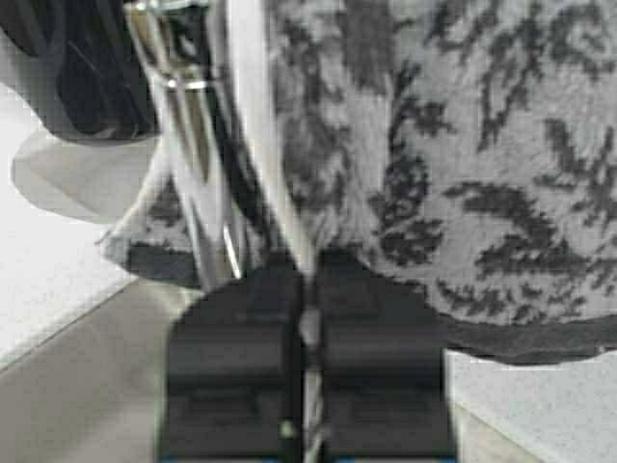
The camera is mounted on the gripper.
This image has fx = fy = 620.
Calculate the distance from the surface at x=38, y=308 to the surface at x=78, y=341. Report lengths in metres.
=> ~0.035 m
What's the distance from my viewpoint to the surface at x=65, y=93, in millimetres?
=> Around 354 mm.
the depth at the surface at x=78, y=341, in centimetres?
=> Approximately 43.0 cm.
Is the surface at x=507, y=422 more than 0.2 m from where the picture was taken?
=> Yes.
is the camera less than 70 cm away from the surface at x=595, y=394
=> Yes.
